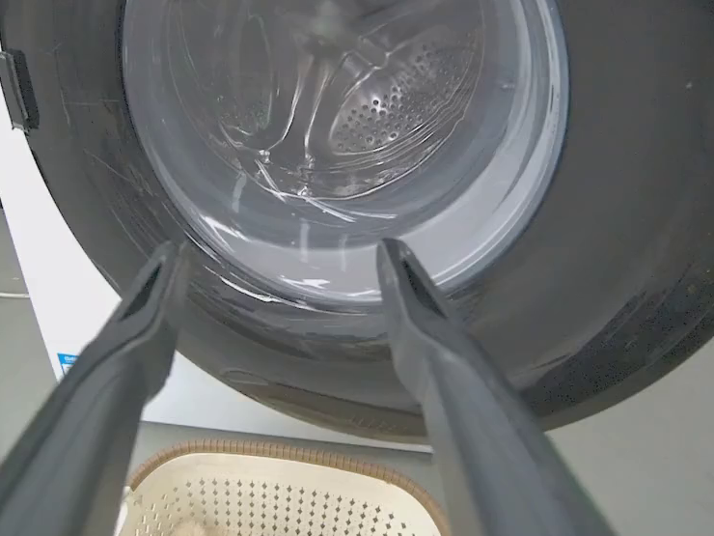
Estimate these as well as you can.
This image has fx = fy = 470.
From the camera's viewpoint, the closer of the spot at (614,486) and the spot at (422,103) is the spot at (422,103).
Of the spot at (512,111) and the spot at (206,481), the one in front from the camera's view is the spot at (512,111).
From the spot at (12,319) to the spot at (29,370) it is 13.9 cm.
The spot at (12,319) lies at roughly 73.5 cm from the camera.
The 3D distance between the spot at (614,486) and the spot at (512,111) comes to 52.7 cm.
